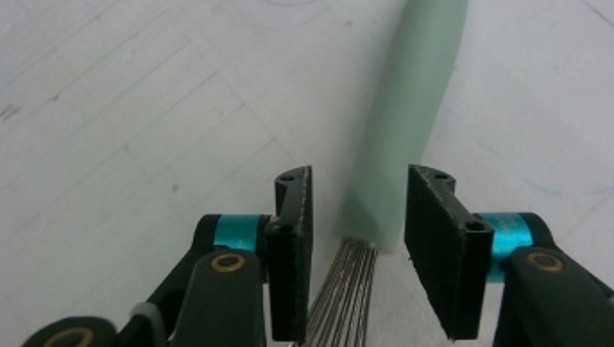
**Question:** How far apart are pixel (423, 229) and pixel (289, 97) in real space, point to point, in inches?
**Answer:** 3.4

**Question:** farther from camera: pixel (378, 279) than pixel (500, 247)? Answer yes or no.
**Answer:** yes

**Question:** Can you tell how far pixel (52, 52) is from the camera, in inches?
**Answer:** 6.8

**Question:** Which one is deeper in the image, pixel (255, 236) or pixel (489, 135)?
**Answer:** pixel (489, 135)

